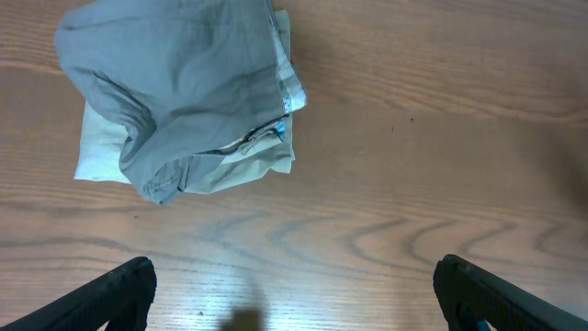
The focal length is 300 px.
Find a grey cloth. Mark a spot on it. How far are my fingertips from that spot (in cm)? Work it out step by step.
Where the fingertips would meet: pixel (292, 271), depth ≈ 9.5 cm
Grey cloth: pixel (168, 61), depth ≈ 38.6 cm
Ahead = object depth - fingertip depth = 38.6 - 9.5 = 29.1 cm
Right of the fingertips ≈ -16.5 cm
Down from the fingertips ≈ -17.0 cm
Total distance = sqrt(ahead^2 + right^2 + down^2) = sqrt(29.1^2 + (-16.5)^2 + (-17.0)^2) = 37.5 cm
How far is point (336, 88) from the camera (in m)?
0.48
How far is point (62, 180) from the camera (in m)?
0.41
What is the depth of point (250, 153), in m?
0.41
